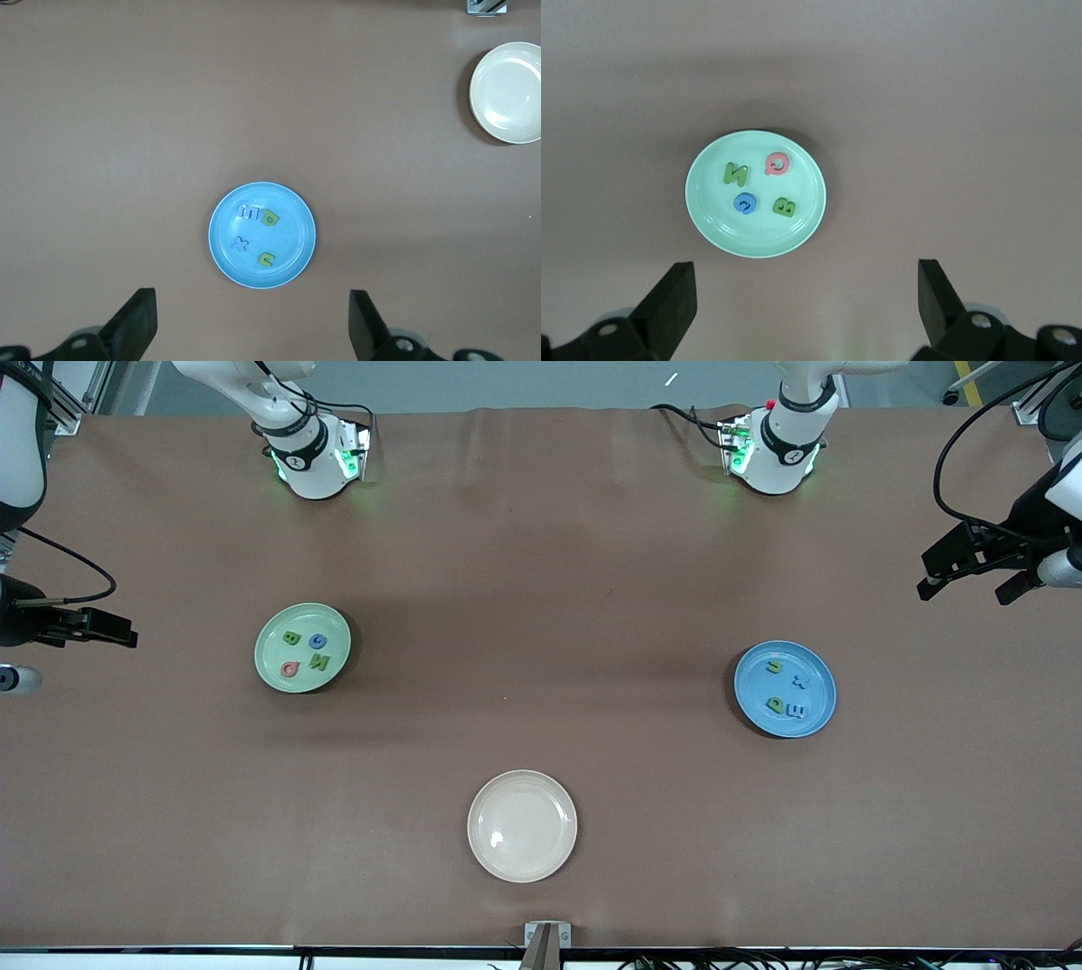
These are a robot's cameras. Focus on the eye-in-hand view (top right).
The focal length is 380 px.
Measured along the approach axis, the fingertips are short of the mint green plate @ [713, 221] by 0.38m.
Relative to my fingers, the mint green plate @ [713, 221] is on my left.
